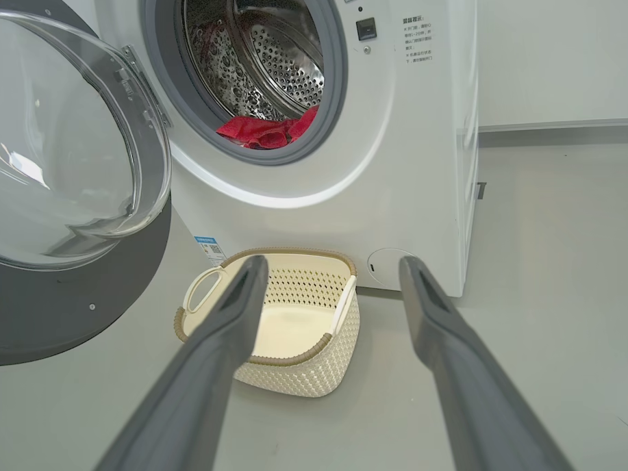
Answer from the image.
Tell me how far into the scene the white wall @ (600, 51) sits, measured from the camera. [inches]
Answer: 26.3 in.
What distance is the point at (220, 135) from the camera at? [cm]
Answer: 55.7 cm.
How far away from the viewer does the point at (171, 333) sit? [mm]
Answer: 691 mm.
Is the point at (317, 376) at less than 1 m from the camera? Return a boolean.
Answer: True
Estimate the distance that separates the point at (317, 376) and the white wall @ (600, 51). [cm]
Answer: 82.5 cm.
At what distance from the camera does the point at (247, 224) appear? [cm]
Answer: 62.0 cm.
